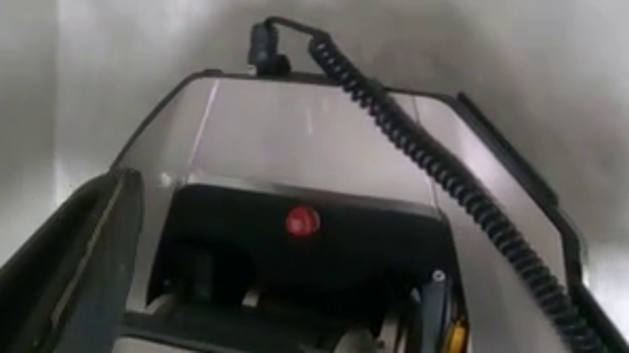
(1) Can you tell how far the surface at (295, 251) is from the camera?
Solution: Roughly 63.2 centimeters.
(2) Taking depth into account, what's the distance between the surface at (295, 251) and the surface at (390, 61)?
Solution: Roughly 33.4 centimeters.
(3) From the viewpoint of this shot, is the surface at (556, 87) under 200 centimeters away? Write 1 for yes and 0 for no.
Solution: 1
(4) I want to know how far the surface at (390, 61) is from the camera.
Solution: Roughly 86.5 centimeters.
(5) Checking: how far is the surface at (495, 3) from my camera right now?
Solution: Roughly 81.1 centimeters.
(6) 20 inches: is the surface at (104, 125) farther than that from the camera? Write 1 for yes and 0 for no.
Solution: 1
